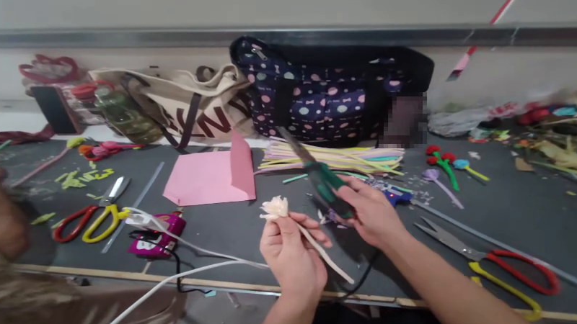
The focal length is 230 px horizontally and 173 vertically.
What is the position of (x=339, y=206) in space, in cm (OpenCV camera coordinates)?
(6.4, 7.4, 26.8)

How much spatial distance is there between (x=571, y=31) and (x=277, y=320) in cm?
80.9

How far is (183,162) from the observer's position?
604 millimetres

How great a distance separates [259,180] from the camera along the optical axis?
0.550 meters

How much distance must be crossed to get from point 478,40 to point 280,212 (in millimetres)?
567

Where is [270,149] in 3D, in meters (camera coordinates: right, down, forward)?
(-0.040, -0.033, 0.553)

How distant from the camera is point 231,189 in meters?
0.497

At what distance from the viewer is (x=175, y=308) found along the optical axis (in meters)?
0.693

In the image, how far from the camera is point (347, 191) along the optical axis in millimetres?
305

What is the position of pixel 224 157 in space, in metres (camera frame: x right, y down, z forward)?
(-0.156, -0.008, 0.586)

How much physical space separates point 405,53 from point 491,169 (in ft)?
1.253

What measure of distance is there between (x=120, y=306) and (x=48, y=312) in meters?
0.135

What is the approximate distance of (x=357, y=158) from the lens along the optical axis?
0.505m

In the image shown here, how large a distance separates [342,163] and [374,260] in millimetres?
272

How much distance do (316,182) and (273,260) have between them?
13.2 cm

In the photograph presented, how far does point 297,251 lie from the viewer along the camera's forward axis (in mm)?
228

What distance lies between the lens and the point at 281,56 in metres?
0.477

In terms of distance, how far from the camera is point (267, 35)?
558mm
